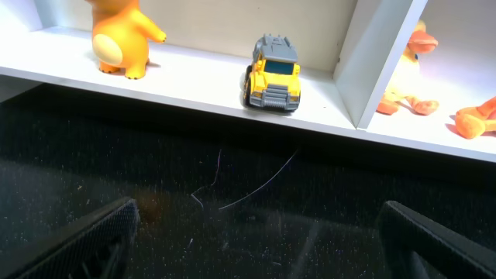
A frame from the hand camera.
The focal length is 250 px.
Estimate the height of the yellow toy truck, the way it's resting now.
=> About 6.9 centimeters.
